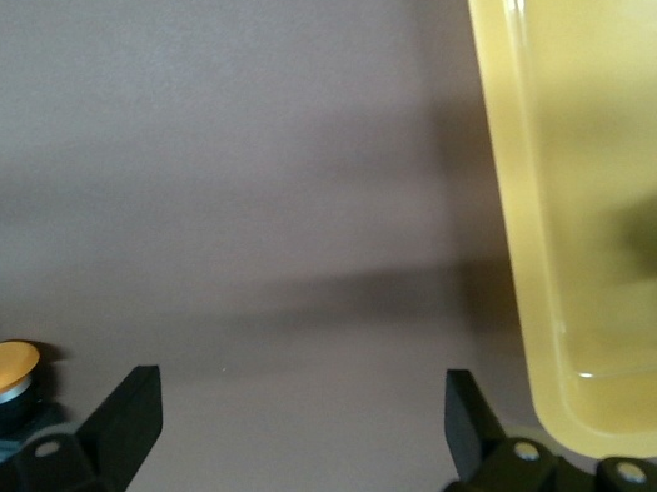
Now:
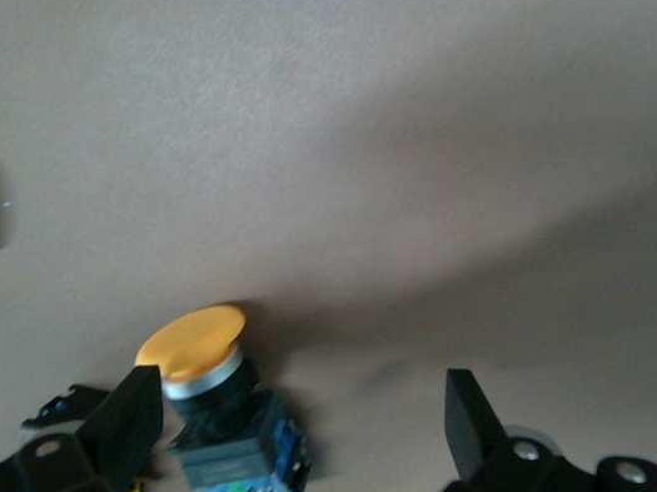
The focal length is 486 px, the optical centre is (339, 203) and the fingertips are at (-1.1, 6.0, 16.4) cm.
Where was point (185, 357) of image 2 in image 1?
out of view
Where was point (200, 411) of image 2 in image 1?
out of view
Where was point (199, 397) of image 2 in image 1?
out of view
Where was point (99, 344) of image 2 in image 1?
out of view
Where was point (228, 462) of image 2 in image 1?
out of view
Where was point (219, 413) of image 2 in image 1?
out of view
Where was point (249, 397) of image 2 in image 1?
[28, 411]
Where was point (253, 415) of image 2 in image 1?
[27, 422]
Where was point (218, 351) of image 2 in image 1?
[14, 378]
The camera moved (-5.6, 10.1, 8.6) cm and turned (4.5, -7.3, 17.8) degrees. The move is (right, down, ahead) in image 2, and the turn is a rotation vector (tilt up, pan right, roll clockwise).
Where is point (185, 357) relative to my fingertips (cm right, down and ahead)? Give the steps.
In image 1: out of view, so can't triangulate
Depth by eye ≈ 16.3 cm
Right of the camera = (x - centre x) × depth / focal length = (185 - 339) × 16.3 / 486 = -5.2 cm
Down from the camera = (y - centre y) × depth / focal length = (357 - 203) × 16.3 / 486 = 5.2 cm
Offset = (right, down, depth) - fingertips = (-5.2, 5.2, 16.3) - (-1.1, 6.0, 16.4) = (-4.1, -0.8, -0.1) cm
Between the fingers? maybe
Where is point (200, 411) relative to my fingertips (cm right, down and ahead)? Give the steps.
In image 1: out of view, so can't triangulate
Depth by eye ≈ 16.5 cm
Right of the camera = (x - centre x) × depth / focal length = (200 - 339) × 16.5 / 486 = -4.7 cm
Down from the camera = (y - centre y) × depth / focal length = (411 - 203) × 16.5 / 486 = 7.1 cm
Offset = (right, down, depth) - fingertips = (-4.7, 7.1, 16.5) - (-1.1, 6.0, 16.4) = (-3.6, 1.1, 0.1) cm
Between the fingers? maybe
